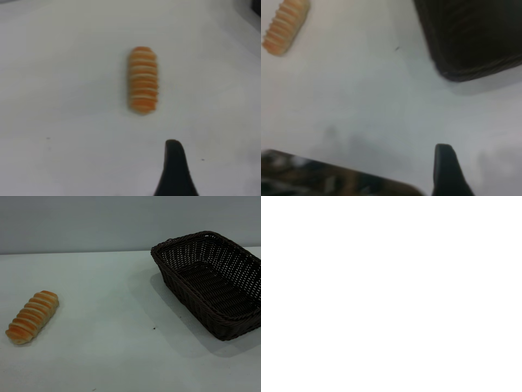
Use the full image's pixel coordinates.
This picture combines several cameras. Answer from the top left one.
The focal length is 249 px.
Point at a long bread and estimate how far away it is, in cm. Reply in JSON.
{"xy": [143, 78], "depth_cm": 49.5}
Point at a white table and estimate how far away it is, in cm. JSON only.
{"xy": [61, 122], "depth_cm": 50.0}
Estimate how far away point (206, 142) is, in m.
0.487
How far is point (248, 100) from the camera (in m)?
0.520
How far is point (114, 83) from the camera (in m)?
0.532
